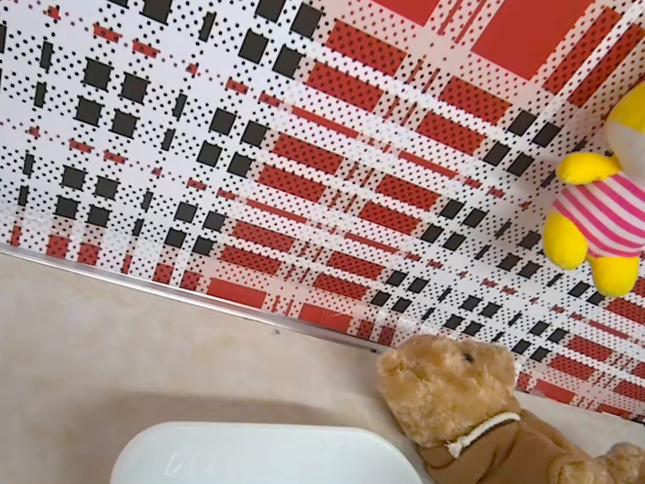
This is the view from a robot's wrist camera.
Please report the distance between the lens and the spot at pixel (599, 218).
Maybe 0.499 m.
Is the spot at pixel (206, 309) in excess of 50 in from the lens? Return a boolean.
False
